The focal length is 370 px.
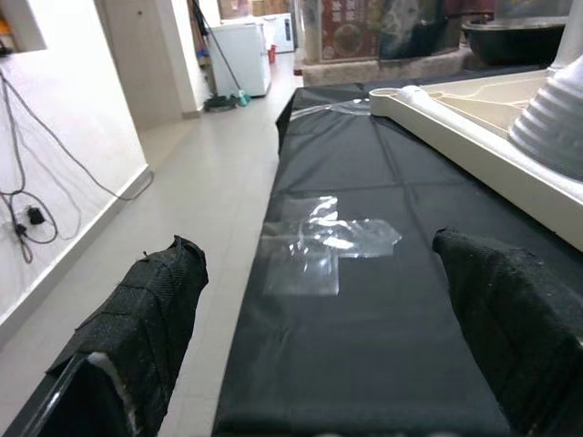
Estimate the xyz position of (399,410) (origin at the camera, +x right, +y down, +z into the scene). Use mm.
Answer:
(53, 98, 189)

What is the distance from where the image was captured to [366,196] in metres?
0.392

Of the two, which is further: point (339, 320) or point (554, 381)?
point (339, 320)

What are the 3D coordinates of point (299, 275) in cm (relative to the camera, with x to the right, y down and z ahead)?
(0.3, 4.4, 28.8)

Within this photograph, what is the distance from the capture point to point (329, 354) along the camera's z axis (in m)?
0.222

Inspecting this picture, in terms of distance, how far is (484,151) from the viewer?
38.7 centimetres

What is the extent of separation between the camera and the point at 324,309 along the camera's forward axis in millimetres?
255

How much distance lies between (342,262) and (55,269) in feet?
5.164

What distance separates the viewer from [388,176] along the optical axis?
0.429 m

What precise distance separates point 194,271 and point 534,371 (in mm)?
75

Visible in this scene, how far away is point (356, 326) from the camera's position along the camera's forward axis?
239mm

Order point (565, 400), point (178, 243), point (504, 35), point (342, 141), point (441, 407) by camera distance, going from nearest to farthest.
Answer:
1. point (565, 400)
2. point (178, 243)
3. point (441, 407)
4. point (342, 141)
5. point (504, 35)

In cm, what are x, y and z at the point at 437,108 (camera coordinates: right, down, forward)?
(19.6, -15.2, 50.8)

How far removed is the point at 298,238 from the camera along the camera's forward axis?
0.335 m

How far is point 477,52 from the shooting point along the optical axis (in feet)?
3.183

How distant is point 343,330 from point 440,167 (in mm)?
275

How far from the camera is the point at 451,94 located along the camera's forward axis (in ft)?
1.928

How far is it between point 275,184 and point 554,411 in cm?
39.2

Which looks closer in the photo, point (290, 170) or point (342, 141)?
point (290, 170)

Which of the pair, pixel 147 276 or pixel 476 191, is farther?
pixel 476 191

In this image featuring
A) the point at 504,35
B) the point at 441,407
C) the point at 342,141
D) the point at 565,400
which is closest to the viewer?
the point at 565,400

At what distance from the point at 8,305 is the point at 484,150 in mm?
1537

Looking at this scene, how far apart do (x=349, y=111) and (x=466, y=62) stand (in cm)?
67.4
